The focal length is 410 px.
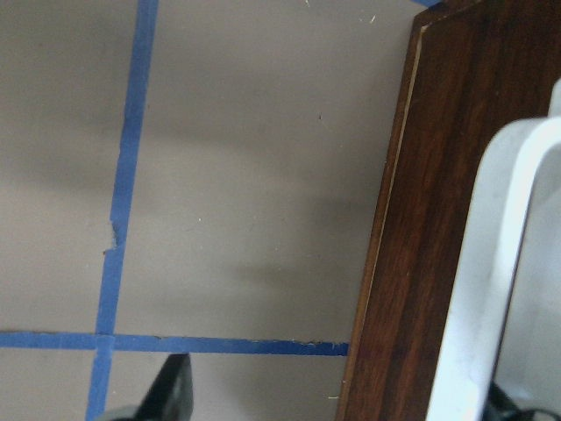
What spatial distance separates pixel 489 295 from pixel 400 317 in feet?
0.411

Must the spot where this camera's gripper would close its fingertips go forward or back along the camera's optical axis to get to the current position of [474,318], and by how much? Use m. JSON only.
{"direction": "back", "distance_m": 0.039}

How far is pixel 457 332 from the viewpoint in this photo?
125 mm

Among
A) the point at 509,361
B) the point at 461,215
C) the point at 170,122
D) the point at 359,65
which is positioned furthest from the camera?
the point at 359,65

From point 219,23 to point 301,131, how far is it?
0.078 meters

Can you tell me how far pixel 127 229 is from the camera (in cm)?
23.1

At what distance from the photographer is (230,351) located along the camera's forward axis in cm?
26.1

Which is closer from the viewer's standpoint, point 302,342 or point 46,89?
point 46,89

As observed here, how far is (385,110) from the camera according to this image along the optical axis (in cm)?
27.3

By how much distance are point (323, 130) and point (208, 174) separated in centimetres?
7.9

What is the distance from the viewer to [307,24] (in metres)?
0.248

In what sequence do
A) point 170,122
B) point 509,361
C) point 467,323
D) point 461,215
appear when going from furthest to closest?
point 170,122 → point 461,215 → point 509,361 → point 467,323

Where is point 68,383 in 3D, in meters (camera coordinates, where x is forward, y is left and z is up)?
(0.232, 0.125, -0.101)

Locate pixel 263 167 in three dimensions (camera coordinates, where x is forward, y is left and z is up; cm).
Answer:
(25.1, 1.4, 2.5)

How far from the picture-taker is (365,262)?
0.931 feet

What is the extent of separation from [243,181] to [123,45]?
99mm

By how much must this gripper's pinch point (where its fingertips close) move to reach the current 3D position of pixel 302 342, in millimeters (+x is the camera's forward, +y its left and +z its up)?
(117, -1, -32)

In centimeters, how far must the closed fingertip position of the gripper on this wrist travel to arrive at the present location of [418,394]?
8.9

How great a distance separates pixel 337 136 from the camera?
26.5cm

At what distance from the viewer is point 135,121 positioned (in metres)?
0.225

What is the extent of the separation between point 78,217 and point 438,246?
0.643 ft

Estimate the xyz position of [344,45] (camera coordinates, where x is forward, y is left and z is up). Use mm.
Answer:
(257, -38, 103)

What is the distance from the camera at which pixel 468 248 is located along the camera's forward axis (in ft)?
0.425

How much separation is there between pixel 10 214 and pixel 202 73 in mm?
128

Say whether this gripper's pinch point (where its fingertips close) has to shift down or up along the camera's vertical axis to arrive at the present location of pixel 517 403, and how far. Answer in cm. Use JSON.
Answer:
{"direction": "down", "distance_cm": 1.9}

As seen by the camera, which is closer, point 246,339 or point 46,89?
point 46,89

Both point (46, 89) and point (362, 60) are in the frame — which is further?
point (362, 60)
